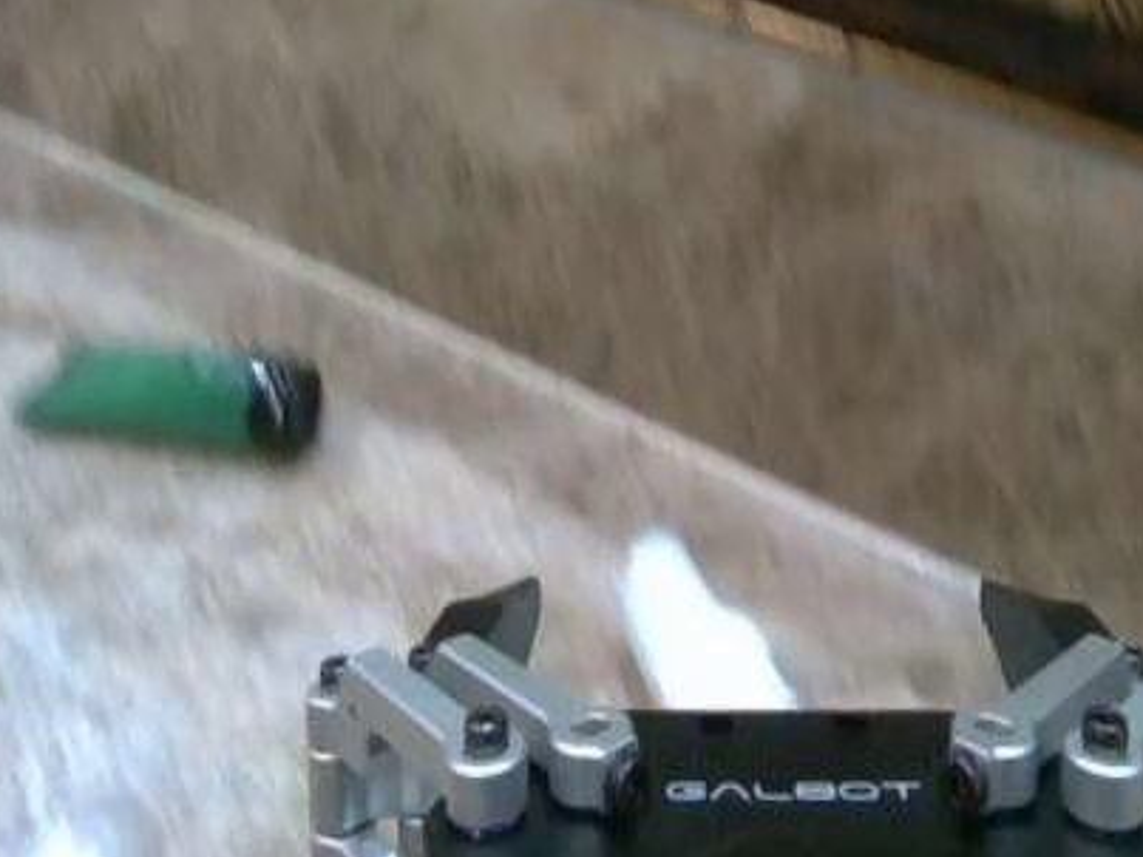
Operator: Roughly how long would you say the small dark green stick is?
Robot: Roughly 9.9 cm at its longest.
